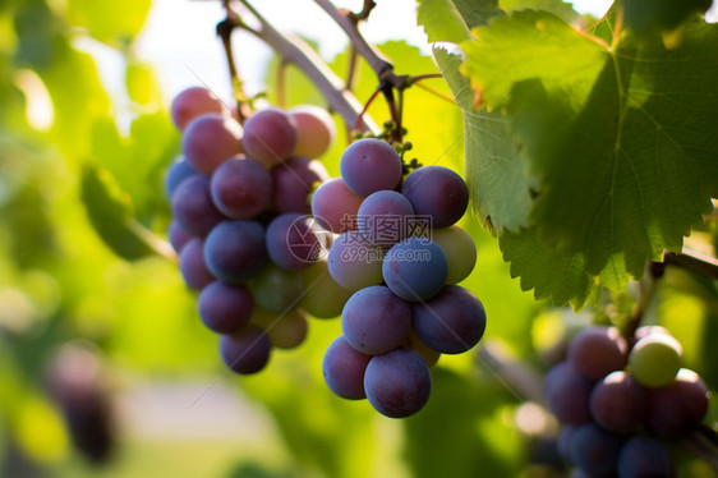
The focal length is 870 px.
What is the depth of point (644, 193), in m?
0.253
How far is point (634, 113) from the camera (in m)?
0.248
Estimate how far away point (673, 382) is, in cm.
31.2
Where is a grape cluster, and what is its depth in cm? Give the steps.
Pixel: (251, 223)
Endpoints: (207, 90), (266, 363)
Size in pixels = √((266 − 207)² + (363 − 90)²) = 279 px
True size ≈ 9.5 cm
Distance from the camera = focal length × true size / size in pixels = 870 × 9.5 / 279 = 29.6 cm
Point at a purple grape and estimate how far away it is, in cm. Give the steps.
Pixel: (397, 382)
Endpoints: (391, 417), (404, 348)
Size in pixels = √((404 − 391)² + (417 − 348)²) = 70 px
True size ≈ 1.9 cm
Distance from the camera = focal length × true size / size in pixels = 870 × 1.9 / 70 = 23.6 cm
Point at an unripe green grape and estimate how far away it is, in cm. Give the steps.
Pixel: (456, 251)
Endpoints: (449, 226), (465, 277)
Size in pixels = √((465 − 449)² + (277 − 226)²) = 53 px
True size ≈ 1.5 cm
Distance from the camera = focal length × true size / size in pixels = 870 × 1.5 / 53 = 24.6 cm
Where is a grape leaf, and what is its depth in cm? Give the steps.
Pixel: (488, 156)
Endpoints: (443, 49), (516, 229)
Size in pixels = √((516 − 443)² + (229 − 49)²) = 194 px
True size ≈ 5.4 cm
Distance from the camera = focal length × true size / size in pixels = 870 × 5.4 / 194 = 24.2 cm
